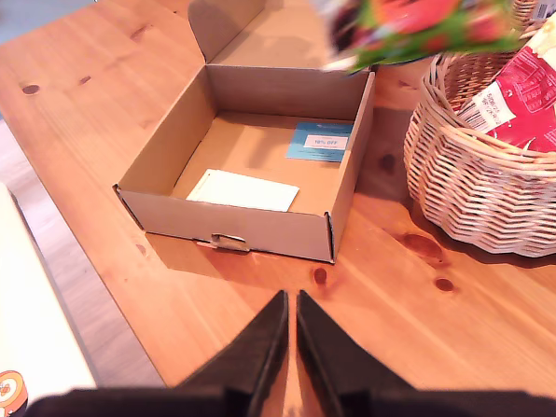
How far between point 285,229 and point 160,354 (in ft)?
0.473

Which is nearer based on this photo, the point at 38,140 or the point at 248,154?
the point at 248,154

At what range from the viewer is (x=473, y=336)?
1.038 feet

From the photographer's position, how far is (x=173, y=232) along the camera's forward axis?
41.4cm

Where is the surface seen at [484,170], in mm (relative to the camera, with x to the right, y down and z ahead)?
(143, -26, 292)

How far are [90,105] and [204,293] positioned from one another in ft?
1.214

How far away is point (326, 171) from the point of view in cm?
44.6

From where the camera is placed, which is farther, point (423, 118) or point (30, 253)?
point (30, 253)

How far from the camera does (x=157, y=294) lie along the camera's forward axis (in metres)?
0.382

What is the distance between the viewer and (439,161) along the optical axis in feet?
1.067

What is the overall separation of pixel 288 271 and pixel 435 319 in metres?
0.127

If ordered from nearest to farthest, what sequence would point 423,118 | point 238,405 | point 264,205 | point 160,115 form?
point 238,405 < point 423,118 < point 264,205 < point 160,115

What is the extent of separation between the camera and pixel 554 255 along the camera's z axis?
1.143 ft

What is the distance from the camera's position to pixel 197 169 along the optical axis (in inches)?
18.76

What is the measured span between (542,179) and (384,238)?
0.475ft

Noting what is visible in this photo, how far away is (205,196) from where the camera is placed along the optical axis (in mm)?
446

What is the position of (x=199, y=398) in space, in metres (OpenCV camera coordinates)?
(-0.010, 0.025, 0.056)

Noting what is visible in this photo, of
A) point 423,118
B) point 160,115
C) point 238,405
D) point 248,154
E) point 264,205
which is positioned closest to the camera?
point 238,405

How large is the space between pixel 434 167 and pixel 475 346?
0.139 m

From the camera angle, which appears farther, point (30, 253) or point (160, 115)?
point (160, 115)

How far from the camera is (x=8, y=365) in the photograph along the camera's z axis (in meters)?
0.357

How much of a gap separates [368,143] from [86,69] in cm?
46.9

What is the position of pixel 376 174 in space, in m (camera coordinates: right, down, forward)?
(0.102, -0.035, 0.436)
